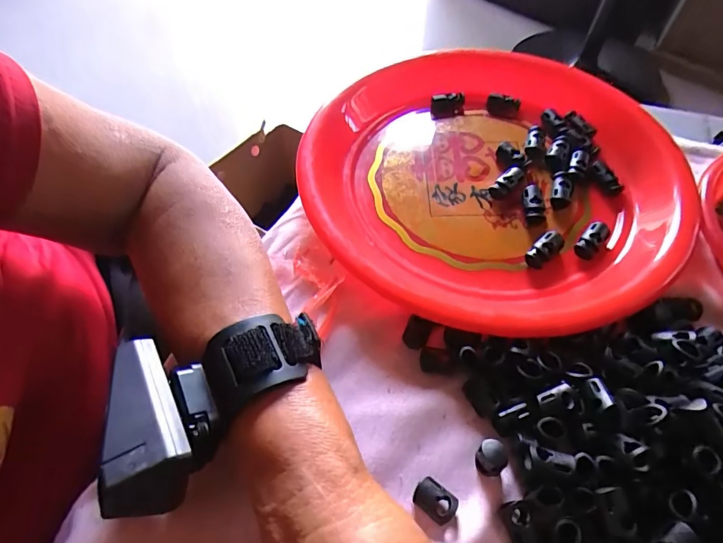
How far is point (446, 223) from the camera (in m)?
0.288
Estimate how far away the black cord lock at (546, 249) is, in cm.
27.6
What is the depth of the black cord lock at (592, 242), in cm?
27.9
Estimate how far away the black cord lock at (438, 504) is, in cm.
20.3
